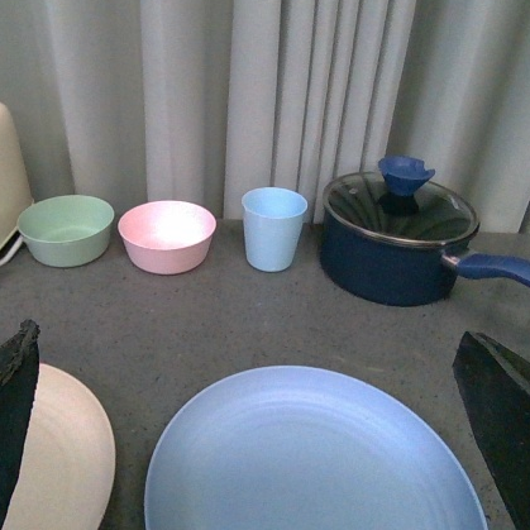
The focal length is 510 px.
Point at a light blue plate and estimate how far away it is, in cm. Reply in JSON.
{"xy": [315, 454], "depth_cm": 38.4}
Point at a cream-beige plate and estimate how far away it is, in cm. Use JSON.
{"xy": [68, 429], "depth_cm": 38.9}
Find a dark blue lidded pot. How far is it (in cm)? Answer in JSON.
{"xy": [397, 233], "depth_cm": 51.5}
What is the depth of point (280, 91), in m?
0.621
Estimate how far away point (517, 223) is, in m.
0.684
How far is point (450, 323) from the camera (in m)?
0.525
